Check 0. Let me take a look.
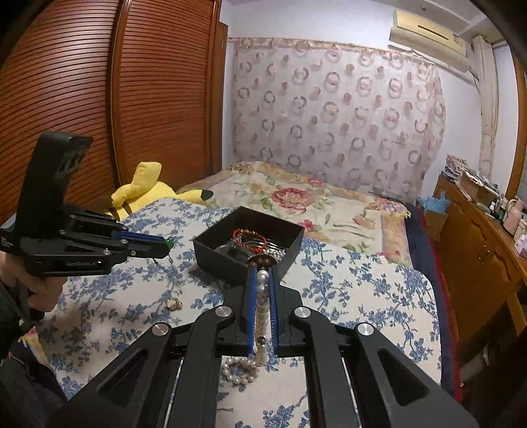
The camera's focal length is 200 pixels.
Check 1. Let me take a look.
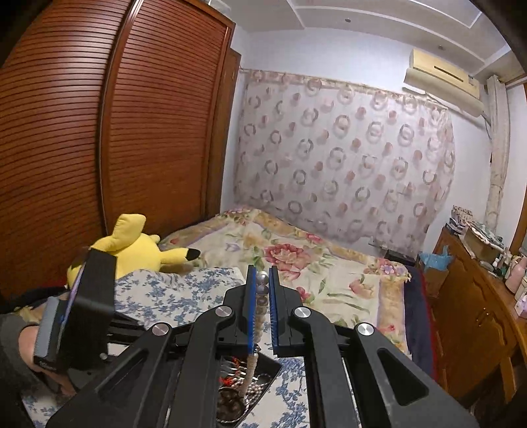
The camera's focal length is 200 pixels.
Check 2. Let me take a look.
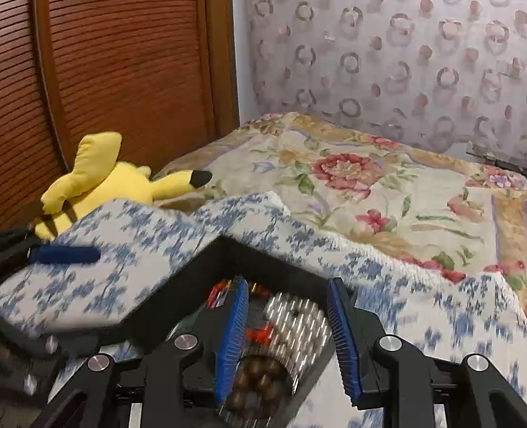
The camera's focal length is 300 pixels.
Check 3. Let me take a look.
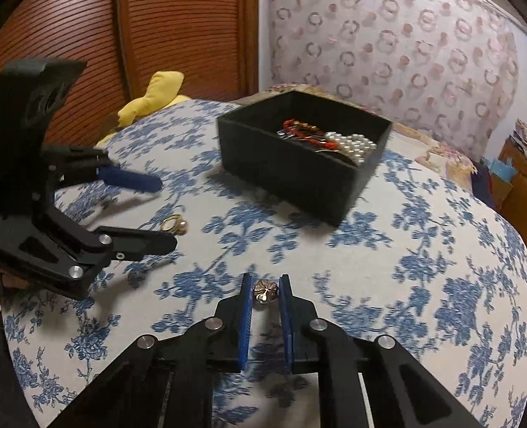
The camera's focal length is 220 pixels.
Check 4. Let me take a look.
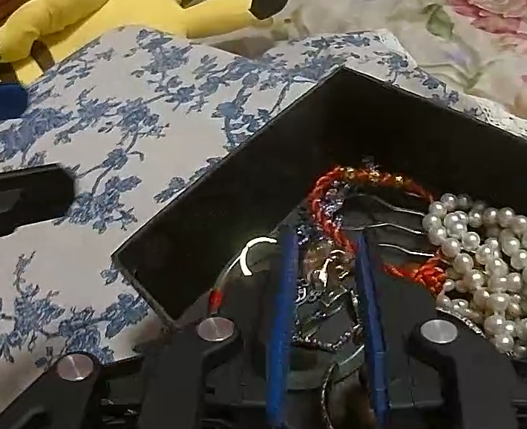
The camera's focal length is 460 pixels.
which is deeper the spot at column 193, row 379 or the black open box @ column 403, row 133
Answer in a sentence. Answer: Looking at the spot at column 193, row 379 and the black open box @ column 403, row 133, the one further back is the black open box @ column 403, row 133.
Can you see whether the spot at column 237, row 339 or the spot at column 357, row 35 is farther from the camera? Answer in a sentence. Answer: Measured from the camera, the farther of the spot at column 237, row 339 and the spot at column 357, row 35 is the spot at column 357, row 35.
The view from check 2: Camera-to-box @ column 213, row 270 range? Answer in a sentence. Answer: The camera sees the box @ column 213, row 270 at a depth of 25.6 cm.
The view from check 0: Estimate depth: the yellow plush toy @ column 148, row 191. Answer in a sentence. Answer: Looking through the camera, the yellow plush toy @ column 148, row 191 is about 68.9 cm away.
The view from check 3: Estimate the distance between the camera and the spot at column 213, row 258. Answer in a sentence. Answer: The distance from the camera to the spot at column 213, row 258 comes out to 14.9 cm.
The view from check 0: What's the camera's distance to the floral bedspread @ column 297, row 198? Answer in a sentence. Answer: In camera coordinates, the floral bedspread @ column 297, row 198 has a depth of 120.4 cm.
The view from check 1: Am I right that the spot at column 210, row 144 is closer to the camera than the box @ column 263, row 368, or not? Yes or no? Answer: no
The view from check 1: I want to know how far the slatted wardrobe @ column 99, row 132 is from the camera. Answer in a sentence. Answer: The depth of the slatted wardrobe @ column 99, row 132 is 56.2 cm.
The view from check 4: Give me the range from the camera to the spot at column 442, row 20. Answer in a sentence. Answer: Relative to the camera, the spot at column 442, row 20 sits at a depth of 78.3 cm.
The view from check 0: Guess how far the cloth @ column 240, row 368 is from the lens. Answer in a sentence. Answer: The camera depth at the cloth @ column 240, row 368 is 18.3 cm.
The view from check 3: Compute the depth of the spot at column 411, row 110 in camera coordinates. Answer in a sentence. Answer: The camera sees the spot at column 411, row 110 at a depth of 144.0 cm.
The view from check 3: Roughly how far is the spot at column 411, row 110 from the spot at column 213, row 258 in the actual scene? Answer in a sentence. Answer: distance from the spot at column 411, row 110 to the spot at column 213, row 258 is roughly 206.4 cm
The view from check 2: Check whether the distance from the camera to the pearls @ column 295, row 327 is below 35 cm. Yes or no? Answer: yes
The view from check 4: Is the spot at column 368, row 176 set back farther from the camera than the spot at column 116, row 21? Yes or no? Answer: no
